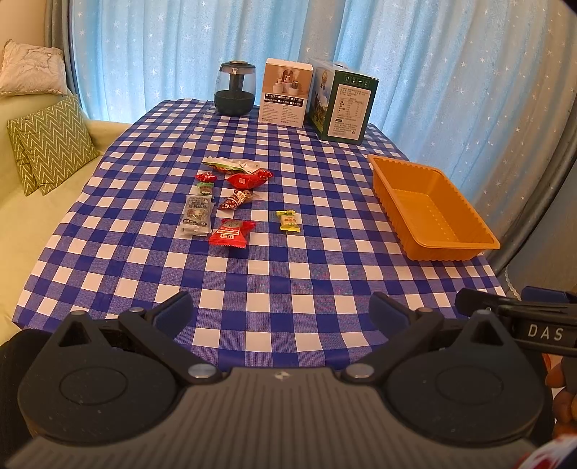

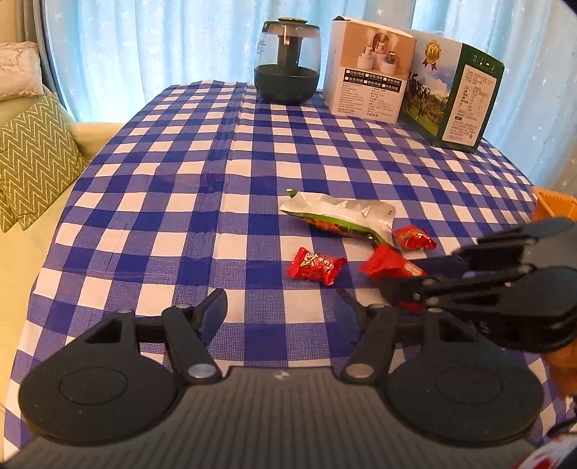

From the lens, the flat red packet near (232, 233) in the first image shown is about 14 inches away.
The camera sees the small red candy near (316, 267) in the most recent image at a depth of 8 inches.
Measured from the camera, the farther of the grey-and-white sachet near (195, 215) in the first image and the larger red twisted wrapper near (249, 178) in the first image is the larger red twisted wrapper.
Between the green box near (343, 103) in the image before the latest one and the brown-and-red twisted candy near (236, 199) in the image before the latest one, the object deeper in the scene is the green box.
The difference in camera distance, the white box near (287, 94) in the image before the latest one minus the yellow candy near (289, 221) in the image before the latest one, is 11 inches.
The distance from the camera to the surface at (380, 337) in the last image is 3 inches.
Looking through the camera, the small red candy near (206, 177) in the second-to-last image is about 18 inches away.
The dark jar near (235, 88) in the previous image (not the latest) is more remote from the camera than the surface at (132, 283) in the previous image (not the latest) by 17 inches.
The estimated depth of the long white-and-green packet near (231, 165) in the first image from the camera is 20 inches.
